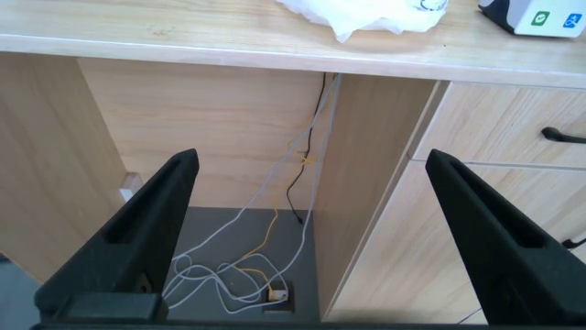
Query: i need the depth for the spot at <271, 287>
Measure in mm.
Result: 1103 millimetres
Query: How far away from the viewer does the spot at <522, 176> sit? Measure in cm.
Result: 42.4 centimetres
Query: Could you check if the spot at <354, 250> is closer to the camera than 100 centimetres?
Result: yes
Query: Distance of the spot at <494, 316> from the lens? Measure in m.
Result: 0.090 metres
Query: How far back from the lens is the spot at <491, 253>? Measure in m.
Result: 0.090 metres
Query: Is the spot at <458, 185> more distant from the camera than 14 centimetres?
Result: no
